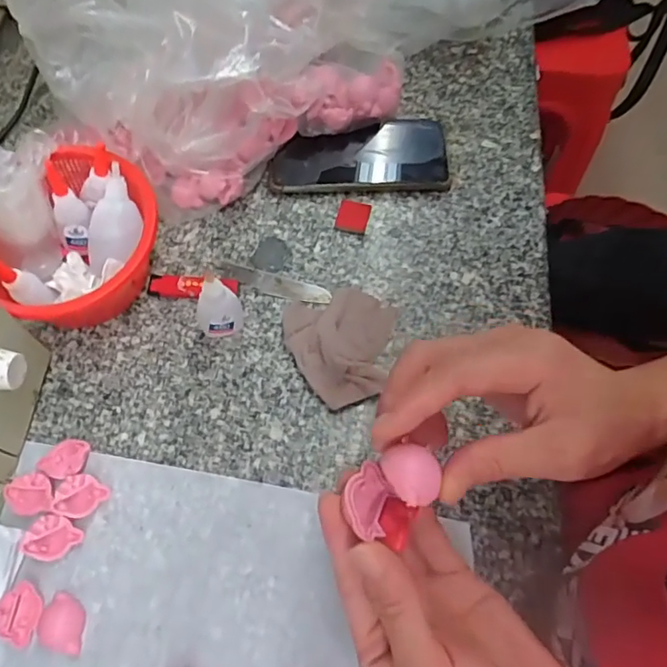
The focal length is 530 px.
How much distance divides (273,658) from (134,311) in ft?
0.902

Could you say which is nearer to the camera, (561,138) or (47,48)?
(47,48)

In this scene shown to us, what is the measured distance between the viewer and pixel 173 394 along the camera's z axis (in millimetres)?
400

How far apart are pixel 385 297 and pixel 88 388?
9.85 inches

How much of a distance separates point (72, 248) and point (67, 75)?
0.136 metres

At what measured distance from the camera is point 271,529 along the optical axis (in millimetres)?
364

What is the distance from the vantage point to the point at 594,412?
0.785 feet

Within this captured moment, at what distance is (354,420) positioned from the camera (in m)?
0.401

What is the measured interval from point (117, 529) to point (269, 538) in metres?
0.106

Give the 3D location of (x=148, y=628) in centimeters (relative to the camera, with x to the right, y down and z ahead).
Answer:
(-12.1, 19.2, 33.1)

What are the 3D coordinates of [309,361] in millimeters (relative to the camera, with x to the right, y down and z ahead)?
(-20, 22, 406)

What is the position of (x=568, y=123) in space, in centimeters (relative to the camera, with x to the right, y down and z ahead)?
(43.2, -39.1, 104.9)

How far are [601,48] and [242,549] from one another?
1052 millimetres

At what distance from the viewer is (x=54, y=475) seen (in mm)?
353

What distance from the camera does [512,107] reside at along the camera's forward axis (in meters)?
0.546

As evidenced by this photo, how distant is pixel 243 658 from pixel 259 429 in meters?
0.148

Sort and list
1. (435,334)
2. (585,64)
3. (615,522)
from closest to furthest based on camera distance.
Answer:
1. (615,522)
2. (435,334)
3. (585,64)

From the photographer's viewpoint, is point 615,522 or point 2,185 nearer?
point 615,522

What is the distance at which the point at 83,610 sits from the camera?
331mm

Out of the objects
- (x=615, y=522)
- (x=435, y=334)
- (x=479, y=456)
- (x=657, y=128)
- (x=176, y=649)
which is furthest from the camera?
(x=657, y=128)

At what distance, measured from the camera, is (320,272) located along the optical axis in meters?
0.454

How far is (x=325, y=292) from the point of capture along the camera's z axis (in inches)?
17.48

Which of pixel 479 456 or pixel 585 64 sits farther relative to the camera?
pixel 585 64
